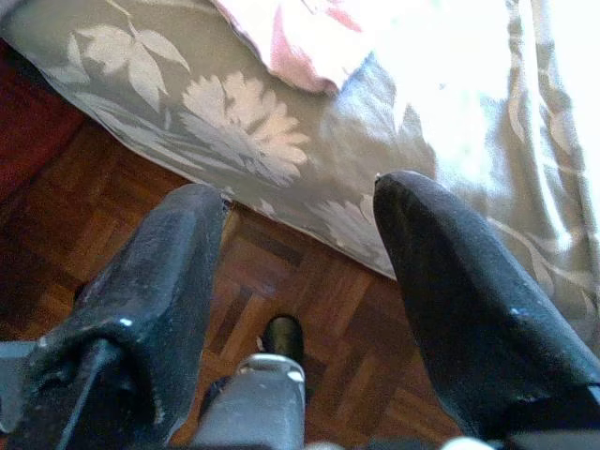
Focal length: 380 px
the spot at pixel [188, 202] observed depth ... 7.7 centimetres
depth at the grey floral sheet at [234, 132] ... 30.1 centimetres
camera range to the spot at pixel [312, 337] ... 69.1 centimetres
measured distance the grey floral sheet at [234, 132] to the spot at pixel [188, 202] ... 23.6 centimetres
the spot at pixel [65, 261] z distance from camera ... 71.1 centimetres
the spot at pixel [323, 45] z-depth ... 24.3 centimetres
